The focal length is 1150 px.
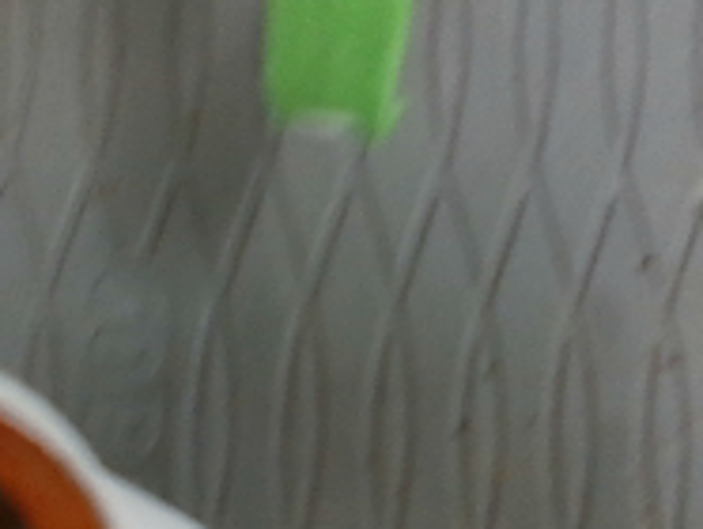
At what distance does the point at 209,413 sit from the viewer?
0.128 m

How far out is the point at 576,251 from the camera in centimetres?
13.1

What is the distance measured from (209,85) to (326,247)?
0.077ft

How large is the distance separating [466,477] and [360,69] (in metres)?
0.068

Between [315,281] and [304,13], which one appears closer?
[304,13]

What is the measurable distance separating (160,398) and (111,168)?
27mm

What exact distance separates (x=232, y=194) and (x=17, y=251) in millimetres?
25

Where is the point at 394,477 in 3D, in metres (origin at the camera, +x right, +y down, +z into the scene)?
(0.005, 0.024, 0.127)

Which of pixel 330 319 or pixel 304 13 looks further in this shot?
pixel 330 319

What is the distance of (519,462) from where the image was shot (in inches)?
5.03

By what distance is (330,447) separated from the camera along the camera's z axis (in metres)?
0.128

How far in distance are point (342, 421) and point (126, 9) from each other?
2.13 inches

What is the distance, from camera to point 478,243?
0.132 metres

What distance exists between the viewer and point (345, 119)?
74 mm

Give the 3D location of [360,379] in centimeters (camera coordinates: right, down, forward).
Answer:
(0.1, 1.3, 12.9)

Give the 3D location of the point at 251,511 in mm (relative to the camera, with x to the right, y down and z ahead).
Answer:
(-11, 27, 126)

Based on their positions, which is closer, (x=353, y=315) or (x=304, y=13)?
(x=304, y=13)

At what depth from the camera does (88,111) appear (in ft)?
0.438

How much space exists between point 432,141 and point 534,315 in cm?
2.3

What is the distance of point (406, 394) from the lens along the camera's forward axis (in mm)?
128

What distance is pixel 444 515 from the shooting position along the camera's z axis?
0.127m
